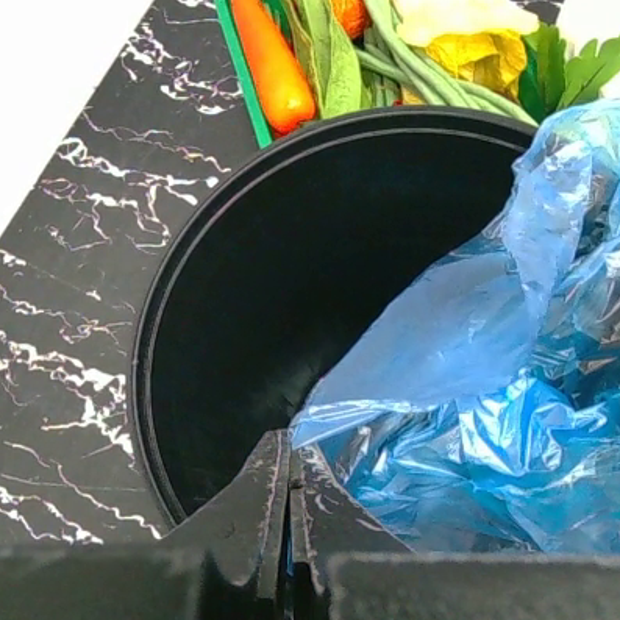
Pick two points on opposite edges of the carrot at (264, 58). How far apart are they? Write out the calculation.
Actual size ≈ 3.9 cm
Opposite edges: (249, 64), (290, 49)
Apparent size = √((290 - 249)² + (64 - 49)²) = 44 px
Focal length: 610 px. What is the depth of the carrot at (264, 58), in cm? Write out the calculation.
Depth = focal length · actual size / apparent size = 610 · 3.9 / 44 = 54.1 cm
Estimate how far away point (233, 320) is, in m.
0.33
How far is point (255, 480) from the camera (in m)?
0.11
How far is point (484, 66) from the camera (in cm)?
52.6
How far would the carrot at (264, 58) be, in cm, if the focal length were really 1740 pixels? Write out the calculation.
Depth = focal length · actual size / apparent size = 1740 · 3.9 / 44 = 154.2 cm
